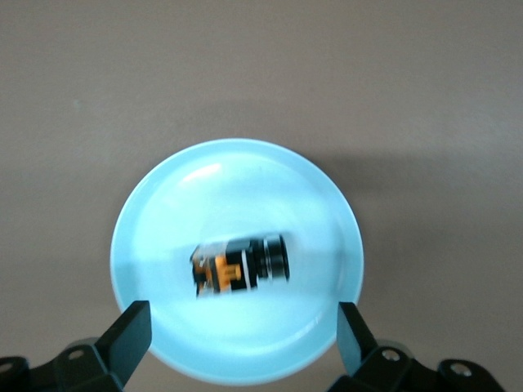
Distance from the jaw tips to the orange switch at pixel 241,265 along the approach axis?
Roughly 0.056 m
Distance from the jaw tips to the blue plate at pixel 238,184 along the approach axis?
Roughly 0.079 m
